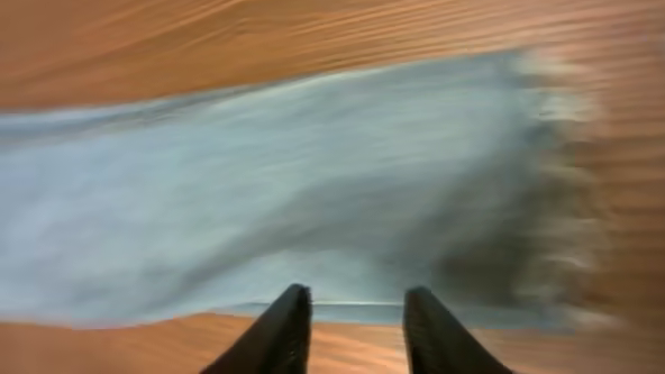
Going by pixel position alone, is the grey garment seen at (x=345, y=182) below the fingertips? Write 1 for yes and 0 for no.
0.
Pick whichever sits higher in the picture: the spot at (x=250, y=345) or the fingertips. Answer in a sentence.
In the picture, the fingertips appear higher than the spot at (x=250, y=345).
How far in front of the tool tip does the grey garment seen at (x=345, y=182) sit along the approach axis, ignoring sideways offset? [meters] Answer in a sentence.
The remaining forward travel before the fingers are even with the grey garment seen at (x=345, y=182) is 0.127 m.
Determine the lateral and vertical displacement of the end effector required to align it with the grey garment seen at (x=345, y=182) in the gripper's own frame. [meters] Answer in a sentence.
The in-plane displacement from the gripper axis to the grey garment seen at (x=345, y=182) amounts to 0.007 m left and 0.028 m down.
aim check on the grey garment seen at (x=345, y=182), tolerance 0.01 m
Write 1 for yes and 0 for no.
0
